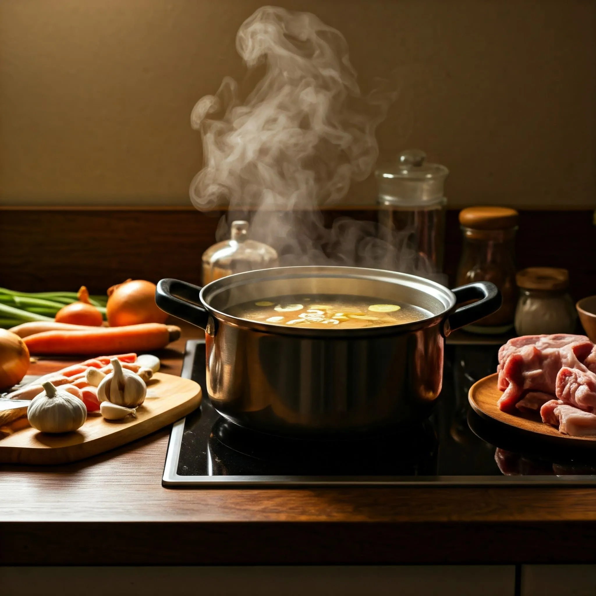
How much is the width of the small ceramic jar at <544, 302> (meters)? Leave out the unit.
0.06
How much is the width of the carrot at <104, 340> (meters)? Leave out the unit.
0.03
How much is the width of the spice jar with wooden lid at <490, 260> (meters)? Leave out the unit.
0.07
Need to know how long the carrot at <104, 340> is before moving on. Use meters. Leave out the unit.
0.17
